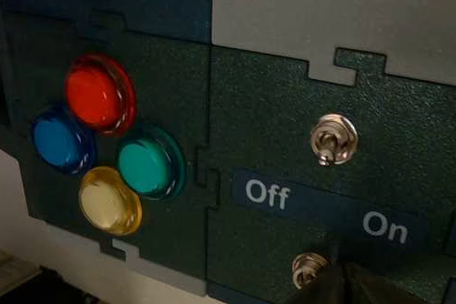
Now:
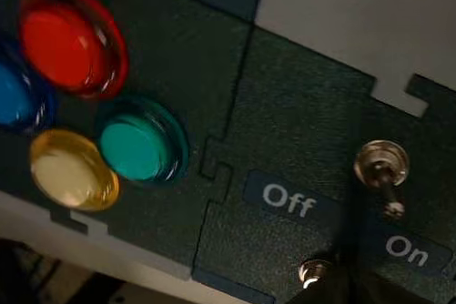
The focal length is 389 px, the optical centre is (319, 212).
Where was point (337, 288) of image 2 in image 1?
on the gripper
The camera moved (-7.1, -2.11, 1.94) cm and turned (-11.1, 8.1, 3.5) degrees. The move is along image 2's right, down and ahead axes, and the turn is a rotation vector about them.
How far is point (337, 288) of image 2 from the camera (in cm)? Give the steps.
Match in image 1: it moves with the camera, so can't triangulate
Estimated depth ≈ 11.5 cm
